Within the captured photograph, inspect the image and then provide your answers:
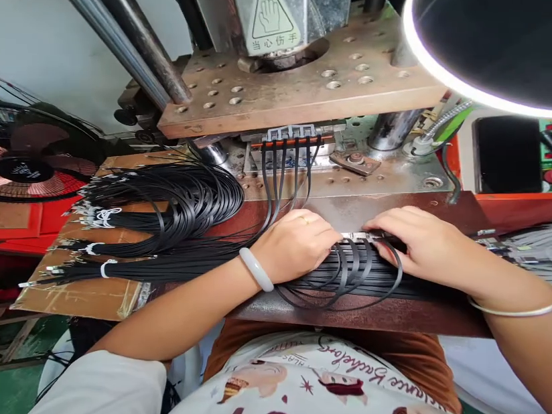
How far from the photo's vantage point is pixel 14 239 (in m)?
0.648

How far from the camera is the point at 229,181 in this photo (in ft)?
1.198

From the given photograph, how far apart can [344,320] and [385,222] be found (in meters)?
0.161

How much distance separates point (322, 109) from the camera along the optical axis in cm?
18.7

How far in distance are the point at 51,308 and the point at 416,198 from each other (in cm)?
60.6

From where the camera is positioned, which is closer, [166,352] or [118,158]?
[166,352]

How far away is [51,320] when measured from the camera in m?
1.143

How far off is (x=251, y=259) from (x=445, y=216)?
0.900 ft

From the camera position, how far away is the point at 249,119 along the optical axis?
200 mm

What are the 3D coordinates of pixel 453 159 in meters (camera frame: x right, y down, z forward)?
(0.281, -0.100, 0.369)

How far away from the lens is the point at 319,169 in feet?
1.251

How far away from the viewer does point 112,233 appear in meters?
0.356

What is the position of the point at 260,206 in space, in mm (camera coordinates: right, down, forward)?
(-28, -1, 356)

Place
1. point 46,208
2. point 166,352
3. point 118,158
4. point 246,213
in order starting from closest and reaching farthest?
point 166,352 → point 246,213 → point 118,158 → point 46,208

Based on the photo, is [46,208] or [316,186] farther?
[46,208]

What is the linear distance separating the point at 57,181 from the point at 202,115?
650 mm

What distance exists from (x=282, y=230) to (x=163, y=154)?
38.2cm

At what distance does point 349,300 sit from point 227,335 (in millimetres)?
310

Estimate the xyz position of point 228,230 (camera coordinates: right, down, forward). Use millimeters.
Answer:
(-77, 51, 332)

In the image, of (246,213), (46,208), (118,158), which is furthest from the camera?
(46,208)

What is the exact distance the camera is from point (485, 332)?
0.782 ft

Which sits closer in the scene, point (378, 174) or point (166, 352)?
point (166, 352)

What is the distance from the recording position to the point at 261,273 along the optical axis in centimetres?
21.8
